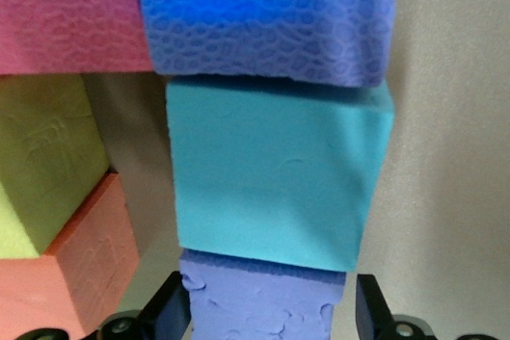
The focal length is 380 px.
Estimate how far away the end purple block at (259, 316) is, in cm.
14.6
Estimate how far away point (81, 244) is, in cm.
15.6
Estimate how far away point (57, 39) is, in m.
0.09
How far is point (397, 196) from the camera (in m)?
0.18
